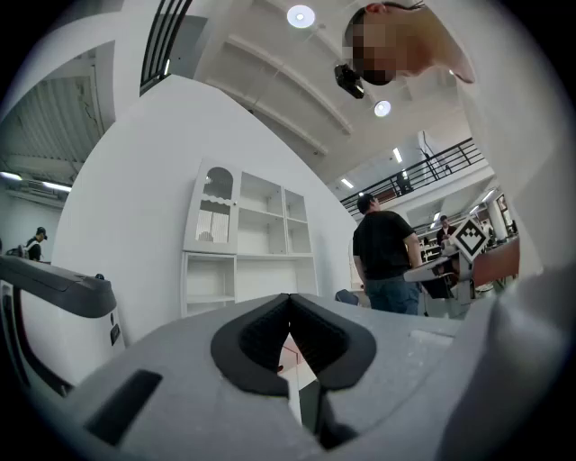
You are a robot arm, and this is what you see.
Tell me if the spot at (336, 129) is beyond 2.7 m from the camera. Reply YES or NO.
YES

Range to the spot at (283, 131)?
Roughly 4.56 m

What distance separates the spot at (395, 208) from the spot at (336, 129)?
Roughly 3.90 m

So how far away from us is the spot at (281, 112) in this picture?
Roughly 3.98 m

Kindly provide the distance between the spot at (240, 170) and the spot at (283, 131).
Roughly 4.86 m

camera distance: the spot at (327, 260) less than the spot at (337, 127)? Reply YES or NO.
YES

